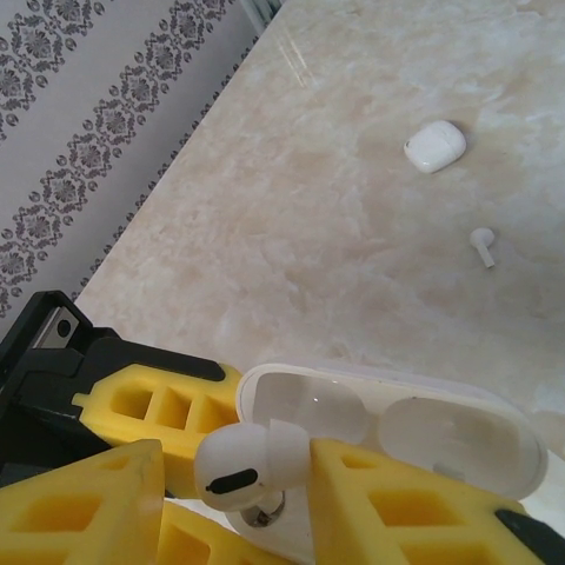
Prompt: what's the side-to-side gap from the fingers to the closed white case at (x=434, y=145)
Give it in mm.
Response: 176 to the right

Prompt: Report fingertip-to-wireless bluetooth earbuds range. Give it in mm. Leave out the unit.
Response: 13

